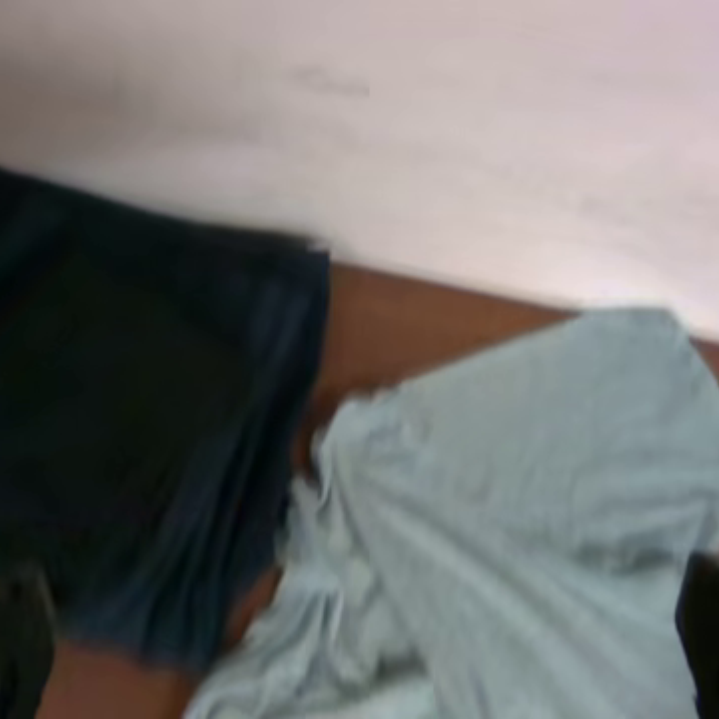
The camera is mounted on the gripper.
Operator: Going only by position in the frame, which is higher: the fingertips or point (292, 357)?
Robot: Point (292, 357)
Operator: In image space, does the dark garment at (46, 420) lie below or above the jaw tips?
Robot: Above
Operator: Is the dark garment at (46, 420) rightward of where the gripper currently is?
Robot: No
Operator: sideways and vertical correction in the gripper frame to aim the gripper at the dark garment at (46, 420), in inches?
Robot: Left by 6.9 inches; down by 4.4 inches
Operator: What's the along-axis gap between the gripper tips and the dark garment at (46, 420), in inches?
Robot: 9.0 inches
